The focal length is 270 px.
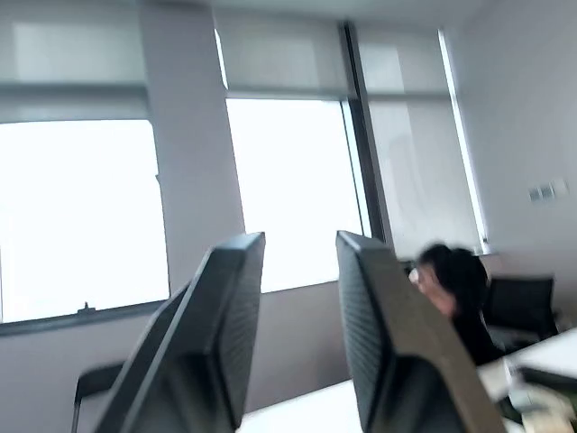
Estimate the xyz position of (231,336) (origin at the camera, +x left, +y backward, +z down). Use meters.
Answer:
(0.015, -0.064, 0.025)

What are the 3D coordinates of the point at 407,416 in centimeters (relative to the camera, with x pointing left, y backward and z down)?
(-2.5, -6.0, 4.1)

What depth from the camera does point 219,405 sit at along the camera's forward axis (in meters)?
0.064

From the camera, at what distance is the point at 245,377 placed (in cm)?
7.4

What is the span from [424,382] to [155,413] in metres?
0.051

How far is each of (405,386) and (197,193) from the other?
68.98 inches

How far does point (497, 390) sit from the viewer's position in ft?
2.479

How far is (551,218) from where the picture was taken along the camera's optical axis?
1.843 metres

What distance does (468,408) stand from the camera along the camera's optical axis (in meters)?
0.046

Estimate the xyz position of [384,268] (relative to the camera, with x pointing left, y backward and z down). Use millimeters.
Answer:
(-23, -68, 10)

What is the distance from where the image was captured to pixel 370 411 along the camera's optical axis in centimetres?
6.6

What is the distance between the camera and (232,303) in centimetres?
6.4

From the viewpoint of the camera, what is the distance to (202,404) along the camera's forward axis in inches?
2.36

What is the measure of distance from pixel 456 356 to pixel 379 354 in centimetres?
1.5

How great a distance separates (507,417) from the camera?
0.635m
